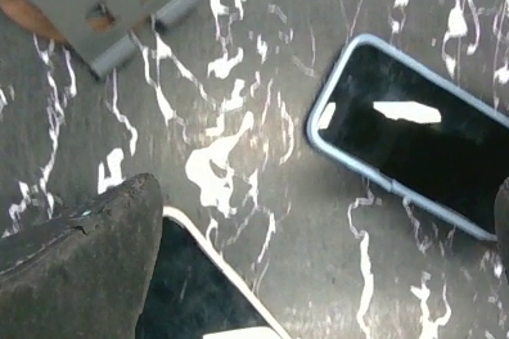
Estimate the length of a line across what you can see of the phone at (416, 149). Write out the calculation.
Real size: about 8.0 cm
Opposite edges: (391, 192), (455, 85)
Apparent size = sqrt((455 - 391)^2 + (192 - 85)^2) = 125 px
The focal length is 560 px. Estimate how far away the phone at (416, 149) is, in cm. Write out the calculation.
Distance from the camera = focal length * real size / apparent size = 560 * 8.0 / 125 = 35.8 cm
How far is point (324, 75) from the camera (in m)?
0.339
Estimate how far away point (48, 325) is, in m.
0.089
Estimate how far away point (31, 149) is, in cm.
28.5
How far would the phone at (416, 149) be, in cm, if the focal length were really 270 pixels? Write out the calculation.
Distance from the camera = focal length * real size / apparent size = 270 * 8.0 / 125 = 17.3 cm
